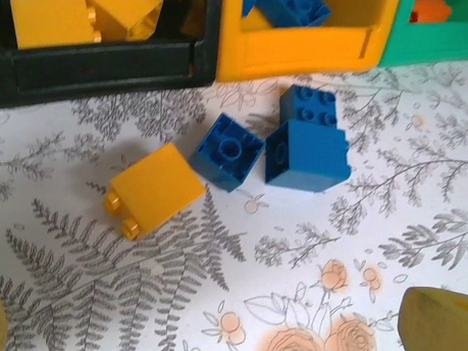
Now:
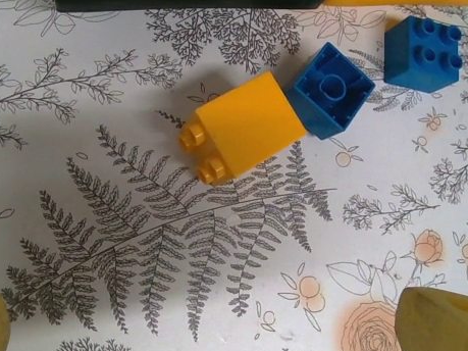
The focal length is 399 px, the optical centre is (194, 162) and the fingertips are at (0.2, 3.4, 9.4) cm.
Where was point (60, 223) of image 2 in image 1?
[1, 289]
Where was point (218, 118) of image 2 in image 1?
[129, 186]
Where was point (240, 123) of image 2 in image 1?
[148, 187]
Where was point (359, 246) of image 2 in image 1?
[272, 281]
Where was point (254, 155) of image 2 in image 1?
[163, 213]
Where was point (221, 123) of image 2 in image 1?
[132, 190]
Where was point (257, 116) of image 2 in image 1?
[162, 180]
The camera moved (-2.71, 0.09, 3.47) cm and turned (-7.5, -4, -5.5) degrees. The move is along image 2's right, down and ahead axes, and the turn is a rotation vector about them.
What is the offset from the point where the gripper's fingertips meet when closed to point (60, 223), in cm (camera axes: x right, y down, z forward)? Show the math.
Same point in image 1: (1, 289)
Lens distortion: small
Without the rotation = (1, 289) rotated by (7.5, 4, 5.5) degrees = (31, 214)
Parallax in x = 31 - 60 = -29 px
Pixels from centre = 31 - 194 = -163 px
Depth = (focal length * move right - pixels from centre * move ahead) / parallax = (399 * (-2.71) - (-163) * 3.47) / (-29) = (-1081.29 - (-565.61)) / (-29) = -515.68 / (-29) = 17.8 cm
Right of the camera = (x - centre x) * depth / focal length = (60 - 194) * 17.8 / 399 = -6.0 cm
Down from the camera = (y - centre y) * depth / focal length = (223 - 162) * 17.8 / 399 = 2.7 cm
From the fingertips = (right, down, depth) - fingertips = (-6.0, 2.7, 17.8) - (0.2, 3.4, 9.4) = (-6.2, -0.7, 8.4) cm
Between the fingers? no
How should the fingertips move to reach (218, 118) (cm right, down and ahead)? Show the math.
Same point in image 1: (129, 186)
Lens distortion: small
Without the rotation = (129, 186) rotated by (7.5, 4, 5.5) degrees = (158, 129)
Parallax in x = 158 - 218 = -60 px
Pixels from centre = 158 - 194 = -36 px
Depth = (focal length * move right - pixels from centre * move ahead) / parallax = (399 * (-2.71) - (-36) * 3.47) / (-60) = (-1081.29 - (-124.92)) / (-60) = -956.37 / (-60) = 15.9 cm
Right of the camera = (x - centre x) * depth / focal length = (218 - 194) * 15.9 / 399 = 1.0 cm
Down from the camera = (y - centre y) * depth / focal length = (118 - 162) * 15.9 / 399 = -1.8 cm
From the fingertips = (right, down, depth) - fingertips = (1.0, -1.8, 15.9) - (0.2, 3.4, 9.4) = (0.8, -5.2, 6.5) cm
Between the fingers? no
